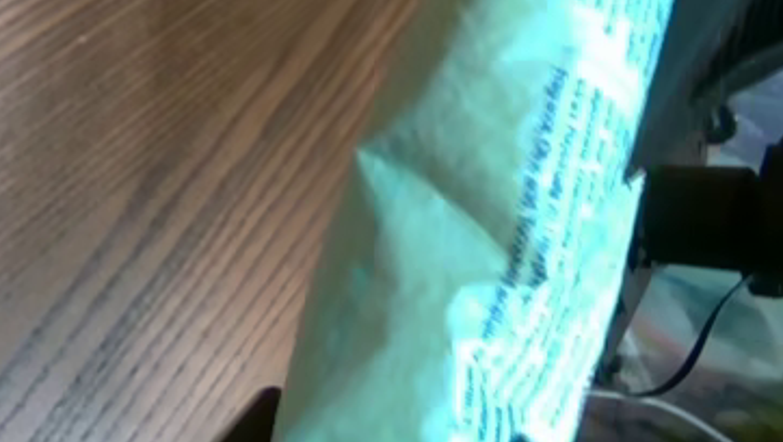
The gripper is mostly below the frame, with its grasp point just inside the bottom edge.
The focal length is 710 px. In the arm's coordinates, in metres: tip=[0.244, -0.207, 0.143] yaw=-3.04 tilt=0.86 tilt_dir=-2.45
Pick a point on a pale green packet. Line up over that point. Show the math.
Pale green packet: pixel (463, 300)
Where the gripper would land: (7, 277)
Gap right in the image ≈ -0.011 m (as if seen from straight overhead; perspective puts the point's pixel right of the landing spot)
Gap up in the image ≈ 0.022 m (as if seen from straight overhead; perspective puts the point's pixel below the landing spot)
Image right, in the arm's axes = (cos(yaw), sin(yaw)) = (cos(-3.04), sin(-3.04)) = (-0.995, -0.101)
Image up, in the arm's axes = (-sin(yaw), cos(yaw)) = (0.101, -0.995)
Move = gap right · image right + gap up · image up = -0.011 · (-0.995, -0.101) + 0.022 · (0.101, -0.995) = (0.013, -0.021) m
Goal = tip + move = (0.244, -0.207) + (0.013, -0.021) = (0.257, -0.228) m
Distance to move = √(0.013² + (-0.021)²) = 0.025 m
Lined up before moving (within 0.02 m)? 0.025 ≥ 0.02, so no
